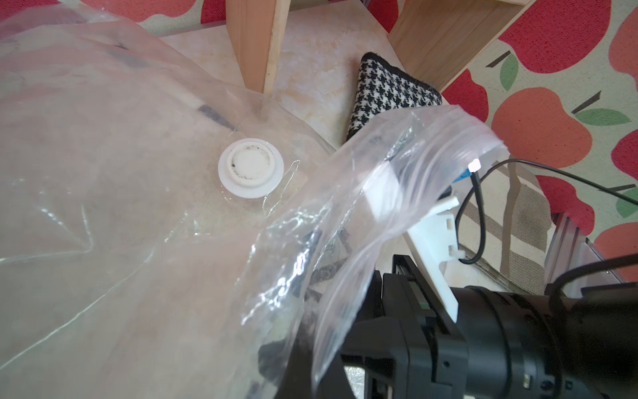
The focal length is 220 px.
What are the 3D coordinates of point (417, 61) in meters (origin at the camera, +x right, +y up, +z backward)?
(0.223, 0.275, -0.487)

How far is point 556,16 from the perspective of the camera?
0.40 m

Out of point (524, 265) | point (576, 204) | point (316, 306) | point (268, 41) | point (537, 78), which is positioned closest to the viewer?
point (316, 306)

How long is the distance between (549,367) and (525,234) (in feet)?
1.39

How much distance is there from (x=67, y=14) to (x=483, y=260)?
2.262 feet

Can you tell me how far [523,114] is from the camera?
49.5cm

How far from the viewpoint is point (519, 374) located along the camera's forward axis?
0.10 m

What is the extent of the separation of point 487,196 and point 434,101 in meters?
0.20

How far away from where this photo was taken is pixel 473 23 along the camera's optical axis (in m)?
0.38

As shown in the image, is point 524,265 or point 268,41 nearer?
point 268,41

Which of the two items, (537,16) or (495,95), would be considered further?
(495,95)

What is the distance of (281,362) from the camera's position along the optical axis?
0.16 metres

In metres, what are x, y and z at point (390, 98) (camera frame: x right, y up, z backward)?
(0.134, 0.164, -0.399)

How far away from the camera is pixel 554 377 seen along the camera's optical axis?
10.3 cm

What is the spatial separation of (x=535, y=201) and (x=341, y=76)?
451mm

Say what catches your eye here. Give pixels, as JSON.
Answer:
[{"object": "vacuum bag", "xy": [138, 225]}]

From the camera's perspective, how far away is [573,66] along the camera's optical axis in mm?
415

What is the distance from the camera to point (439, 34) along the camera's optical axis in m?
0.43
